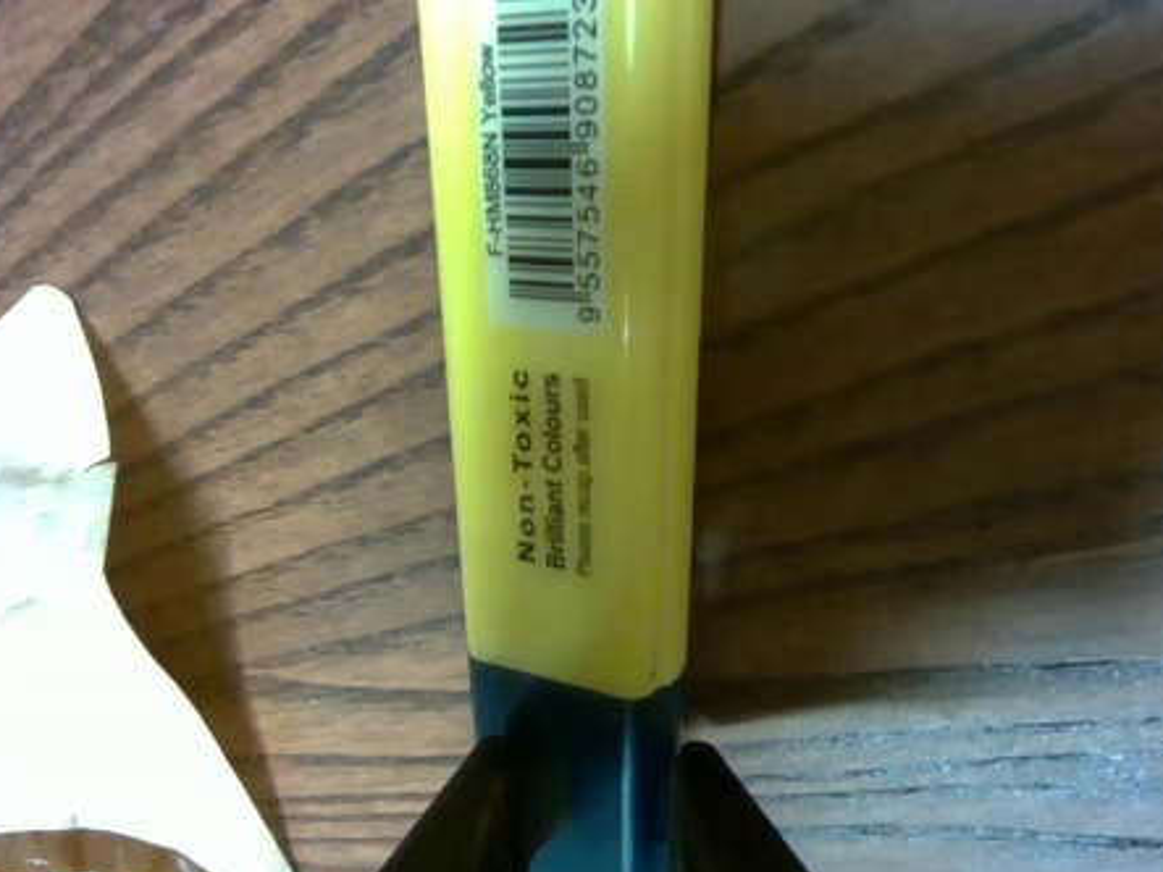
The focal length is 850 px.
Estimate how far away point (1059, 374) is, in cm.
7.9
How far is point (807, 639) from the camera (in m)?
0.097
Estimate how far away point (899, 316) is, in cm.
8.1
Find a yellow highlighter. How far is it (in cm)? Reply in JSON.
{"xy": [565, 77], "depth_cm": 6.8}
